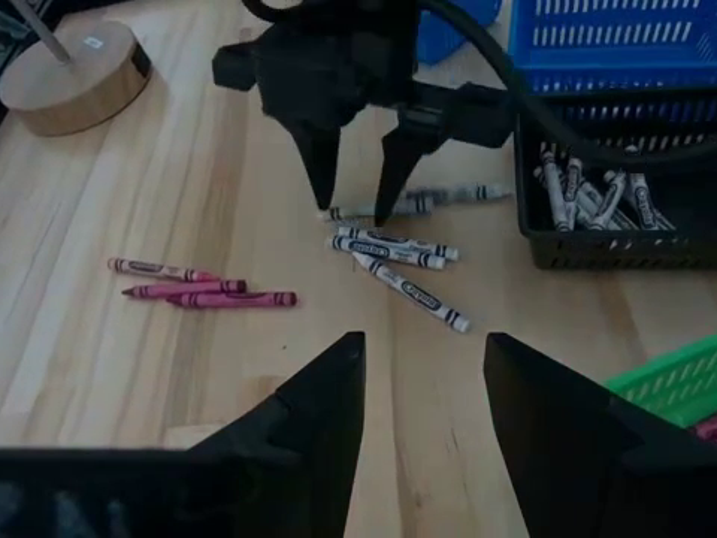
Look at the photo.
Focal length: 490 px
distance between the basket at <681, 241> and the table at <130, 196>: 39.2 centimeters.
distance between the spot at <93, 263> and the spot at <23, 144>: 20.2 centimeters.
distance between the spot at <390, 513> and the spot at <550, 45>: 37.3 centimeters.
distance between the spot at <259, 351> and the spot at <617, 199>: 23.9 centimeters.
depth order the basket at <681, 241> vs the table at <130, 196> - farther: The table.
camera-nearest of the spot at <23, 144> and the spot at <560, 323>: The spot at <560, 323>.
